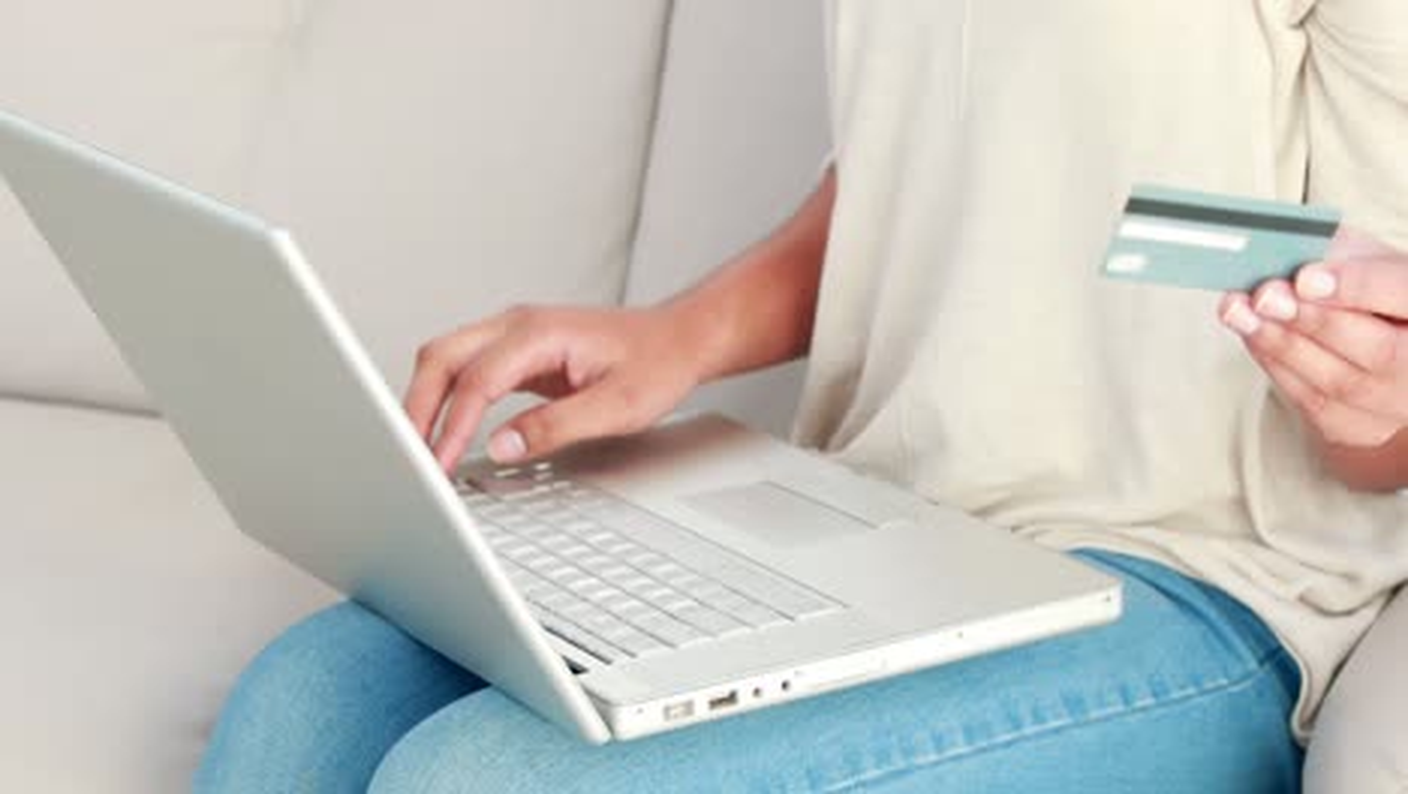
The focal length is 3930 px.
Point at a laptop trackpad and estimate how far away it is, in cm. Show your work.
Location: (777, 512)
Edges: (684, 497), (873, 527)
Span in pixels = sqrt((873 - 684)**2 + (527 - 497)**2) = 191 px
Actual span ~ 7.8 cm
Depth = focal length * actual span / span in pixels = 3930 * 7.8 / 191 = 160.5 cm
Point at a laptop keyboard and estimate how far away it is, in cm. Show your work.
Location: (624, 569)
Edges: (461, 497), (831, 612)
Span in pixels = sqrt((831 - 461)**2 + (612 - 497)**2) = 387 px
Actual span ~ 15.2 cm
Depth = focal length * actual span / span in pixels = 3930 * 15.2 / 387 = 154.4 cm
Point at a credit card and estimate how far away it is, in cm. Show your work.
Location: (1213, 239)
Edges: (1111, 242), (1334, 236)
Span in pixels = sqrt((1334 - 1111)**2 + (242 - 236)**2) = 223 px
Actual span ~ 7.8 cm
Depth = focal length * actual span / span in pixels = 3930 * 7.8 / 223 = 137.5 cm
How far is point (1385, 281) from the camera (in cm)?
139.0
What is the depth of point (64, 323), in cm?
211.4
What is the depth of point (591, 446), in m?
1.694
